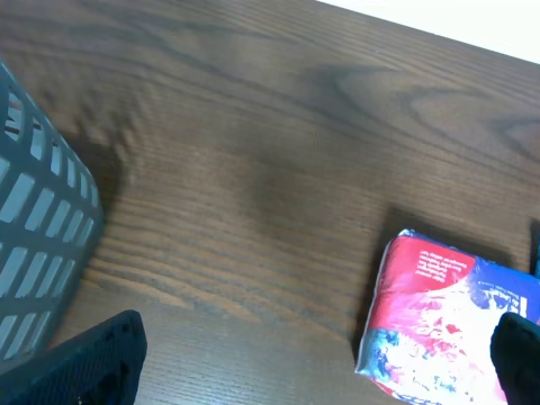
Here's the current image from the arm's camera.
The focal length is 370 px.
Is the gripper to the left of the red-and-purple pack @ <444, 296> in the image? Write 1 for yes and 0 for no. 1
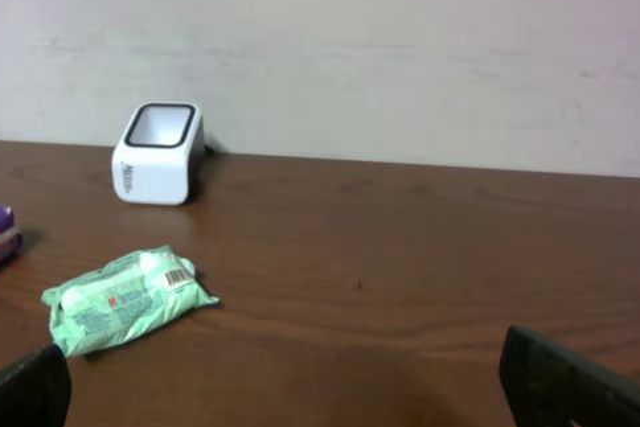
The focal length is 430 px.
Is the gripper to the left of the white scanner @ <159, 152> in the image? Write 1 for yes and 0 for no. 0
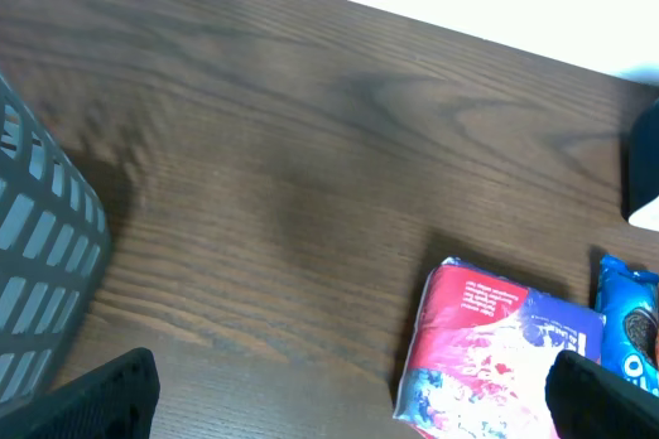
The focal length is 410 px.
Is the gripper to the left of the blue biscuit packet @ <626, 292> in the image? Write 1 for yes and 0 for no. 1
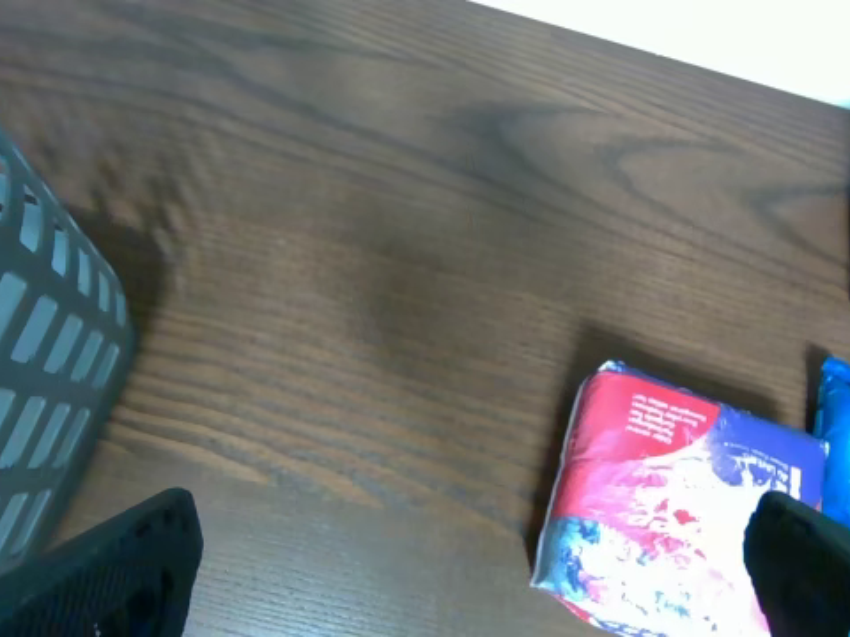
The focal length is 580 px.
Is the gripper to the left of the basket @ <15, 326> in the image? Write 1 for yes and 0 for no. 0
